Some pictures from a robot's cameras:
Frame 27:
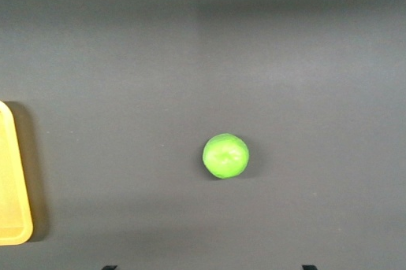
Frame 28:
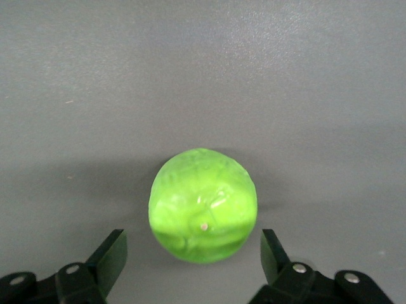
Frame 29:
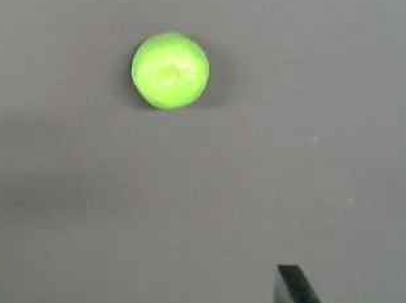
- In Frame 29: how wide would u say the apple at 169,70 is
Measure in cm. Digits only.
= 7.6
